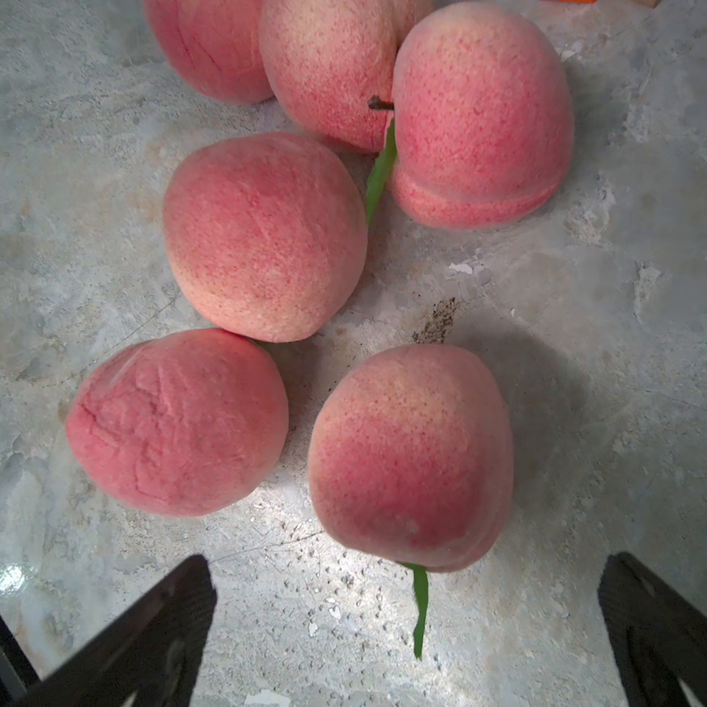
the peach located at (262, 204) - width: 3 inches
